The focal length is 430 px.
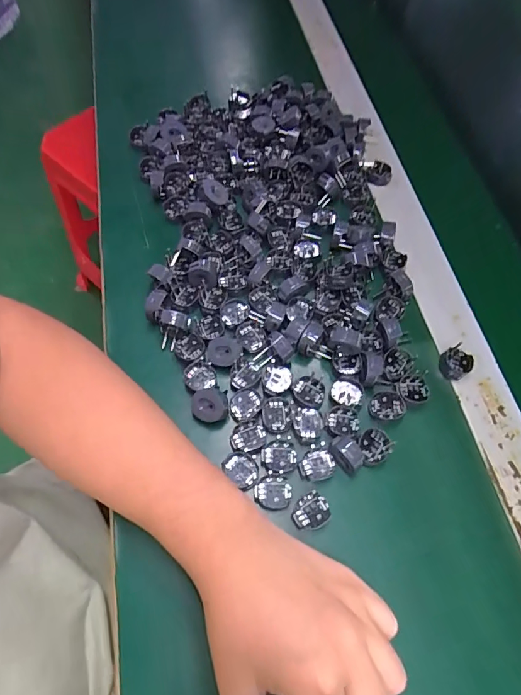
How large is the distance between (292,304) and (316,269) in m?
0.046

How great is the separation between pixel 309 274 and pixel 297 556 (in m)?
0.253

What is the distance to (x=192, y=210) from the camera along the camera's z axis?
0.441 metres

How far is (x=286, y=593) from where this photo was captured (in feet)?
0.822

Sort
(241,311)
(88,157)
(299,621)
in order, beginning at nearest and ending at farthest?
1. (299,621)
2. (241,311)
3. (88,157)

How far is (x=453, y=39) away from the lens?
98.5cm

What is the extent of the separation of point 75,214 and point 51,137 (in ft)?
0.942

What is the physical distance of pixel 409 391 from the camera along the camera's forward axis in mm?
368

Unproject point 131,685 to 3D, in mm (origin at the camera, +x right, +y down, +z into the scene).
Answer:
(-86, 227, 290)

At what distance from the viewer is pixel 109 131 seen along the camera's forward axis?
735 millimetres

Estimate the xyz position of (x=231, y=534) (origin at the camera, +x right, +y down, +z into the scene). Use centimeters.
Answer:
(-1.8, 11.6, 26.8)

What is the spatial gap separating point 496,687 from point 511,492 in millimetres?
130

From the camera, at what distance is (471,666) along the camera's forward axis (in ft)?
0.948

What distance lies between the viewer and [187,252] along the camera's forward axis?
0.417 meters

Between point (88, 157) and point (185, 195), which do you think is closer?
point (185, 195)

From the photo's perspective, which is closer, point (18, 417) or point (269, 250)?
point (18, 417)

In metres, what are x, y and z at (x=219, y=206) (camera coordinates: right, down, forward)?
(-0.042, -0.146, 0.448)

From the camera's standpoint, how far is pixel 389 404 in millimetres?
363

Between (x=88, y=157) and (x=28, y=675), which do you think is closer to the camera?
(x=28, y=675)

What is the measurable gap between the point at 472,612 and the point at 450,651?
0.029 m

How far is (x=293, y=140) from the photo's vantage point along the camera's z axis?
0.481 m

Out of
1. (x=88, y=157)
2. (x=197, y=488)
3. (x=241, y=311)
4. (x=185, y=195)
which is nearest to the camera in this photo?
(x=197, y=488)

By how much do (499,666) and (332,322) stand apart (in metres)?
0.276
